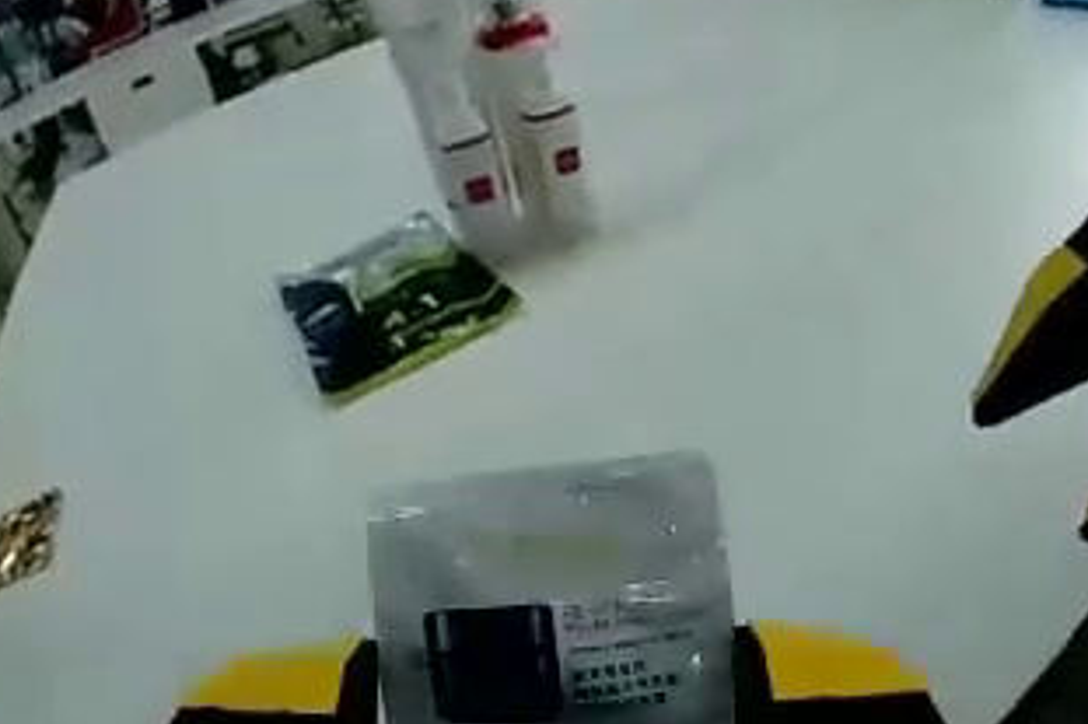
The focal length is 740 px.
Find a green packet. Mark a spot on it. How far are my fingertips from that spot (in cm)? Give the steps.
Where the fingertips would meet: pixel (526, 580), depth ≈ 12.4 cm
Green packet: pixel (404, 299), depth ≈ 41.5 cm
Ahead = object depth - fingertip depth = 41.5 - 12.4 = 29.1 cm
Right of the fingertips ≈ -7.5 cm
Down from the fingertips ≈ -4.9 cm
Total distance = √(ahead² + right² + down²) = √(29.1² + (-7.5)² + (-4.9)²) = 30.4 cm
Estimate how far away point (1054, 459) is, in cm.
22.3
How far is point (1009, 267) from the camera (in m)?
0.320
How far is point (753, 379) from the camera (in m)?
0.302
